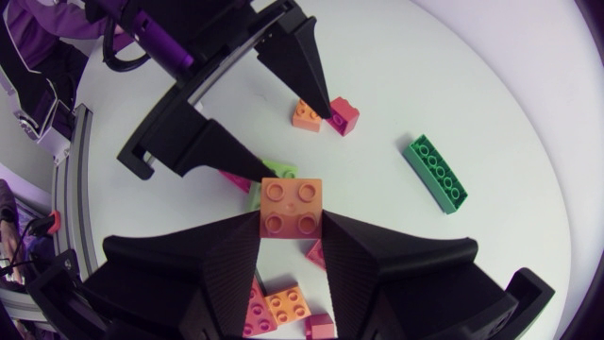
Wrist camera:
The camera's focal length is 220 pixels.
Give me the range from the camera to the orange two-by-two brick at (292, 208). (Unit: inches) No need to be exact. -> 4
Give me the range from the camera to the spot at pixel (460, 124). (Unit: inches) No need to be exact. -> 10
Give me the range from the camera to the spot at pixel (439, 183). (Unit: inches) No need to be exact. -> 8
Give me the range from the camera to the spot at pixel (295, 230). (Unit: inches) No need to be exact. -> 4
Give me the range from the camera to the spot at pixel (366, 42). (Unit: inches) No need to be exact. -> 13
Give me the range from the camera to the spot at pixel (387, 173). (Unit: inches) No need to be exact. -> 9
